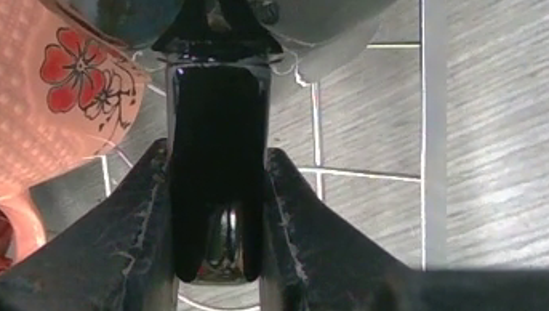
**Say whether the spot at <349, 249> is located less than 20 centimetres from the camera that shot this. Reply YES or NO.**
YES

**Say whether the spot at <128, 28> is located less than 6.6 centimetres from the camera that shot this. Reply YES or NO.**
NO

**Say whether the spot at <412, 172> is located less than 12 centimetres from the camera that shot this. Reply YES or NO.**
NO

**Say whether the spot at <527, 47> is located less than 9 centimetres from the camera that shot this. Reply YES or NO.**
NO

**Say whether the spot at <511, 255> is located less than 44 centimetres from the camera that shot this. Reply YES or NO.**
YES

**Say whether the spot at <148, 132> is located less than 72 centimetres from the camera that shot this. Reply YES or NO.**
YES

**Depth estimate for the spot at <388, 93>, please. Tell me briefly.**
From where the picture was taken, the spot at <388, 93> is about 24.6 centimetres away.

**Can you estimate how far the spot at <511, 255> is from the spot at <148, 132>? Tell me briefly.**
The distance of the spot at <148, 132> from the spot at <511, 255> is about 14.8 centimetres.

